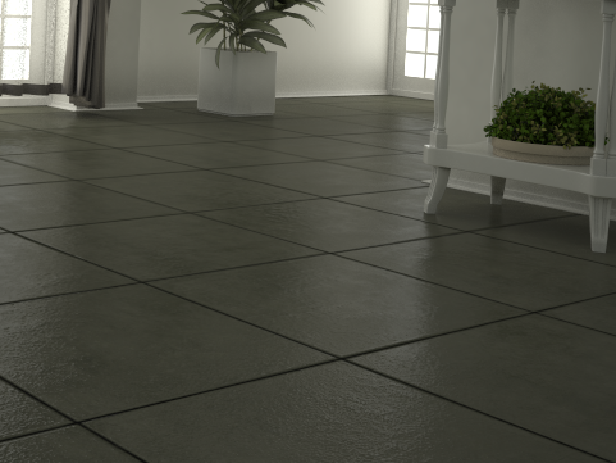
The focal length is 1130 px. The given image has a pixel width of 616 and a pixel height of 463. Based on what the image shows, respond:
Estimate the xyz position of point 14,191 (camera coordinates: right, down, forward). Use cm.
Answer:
(-93, -12, 357)

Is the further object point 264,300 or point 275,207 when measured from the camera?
point 275,207

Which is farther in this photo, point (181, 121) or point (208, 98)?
point (208, 98)

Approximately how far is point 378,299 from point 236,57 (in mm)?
3657

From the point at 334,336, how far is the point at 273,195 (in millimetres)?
1547

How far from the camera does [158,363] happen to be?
207 centimetres

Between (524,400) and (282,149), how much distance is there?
3.02m

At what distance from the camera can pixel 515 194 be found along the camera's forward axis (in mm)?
4068

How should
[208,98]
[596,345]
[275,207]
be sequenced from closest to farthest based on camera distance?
[596,345]
[275,207]
[208,98]

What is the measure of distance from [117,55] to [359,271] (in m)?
3.57

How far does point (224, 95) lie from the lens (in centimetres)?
615

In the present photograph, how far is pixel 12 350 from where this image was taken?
207 cm

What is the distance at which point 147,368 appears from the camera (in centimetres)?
203

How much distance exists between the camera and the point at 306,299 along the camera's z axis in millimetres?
2570

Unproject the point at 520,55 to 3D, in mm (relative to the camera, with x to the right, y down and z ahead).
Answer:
(737, -609, 3985)

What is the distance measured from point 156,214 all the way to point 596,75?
1.53m

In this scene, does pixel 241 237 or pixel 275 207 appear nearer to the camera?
pixel 241 237

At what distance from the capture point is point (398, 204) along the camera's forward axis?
12.5ft

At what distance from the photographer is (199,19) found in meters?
6.82

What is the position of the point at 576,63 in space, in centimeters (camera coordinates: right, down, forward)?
(89, -56, 384)

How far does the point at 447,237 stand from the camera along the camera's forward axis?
3338mm

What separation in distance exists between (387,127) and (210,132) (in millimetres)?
1115

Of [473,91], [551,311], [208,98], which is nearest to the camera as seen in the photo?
[551,311]
